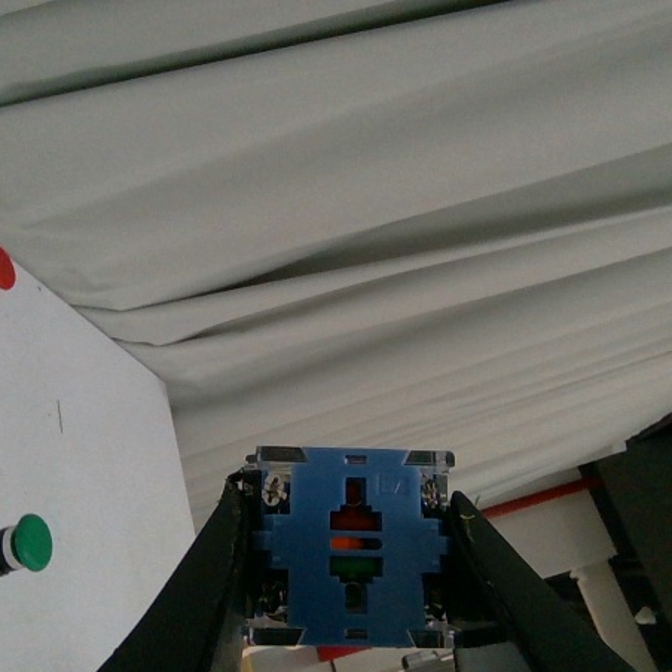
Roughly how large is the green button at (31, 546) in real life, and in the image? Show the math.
Physical size ≈ 3.5 cm
Opposite edges: (31, 515), (31, 570)
Size in pixels = 570 - 515 = 55 px
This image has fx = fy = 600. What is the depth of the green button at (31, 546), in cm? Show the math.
Depth = focal length × physical size / size in pixels = 600 × 3.5 / 55 = 38.2 cm
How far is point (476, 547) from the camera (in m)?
0.081
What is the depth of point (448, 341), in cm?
98.9
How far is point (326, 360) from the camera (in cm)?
99.9
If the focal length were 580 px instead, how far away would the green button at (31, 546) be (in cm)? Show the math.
Depth = focal length × physical size / size in pixels = 580 × 3.5 / 55 = 36.9 cm
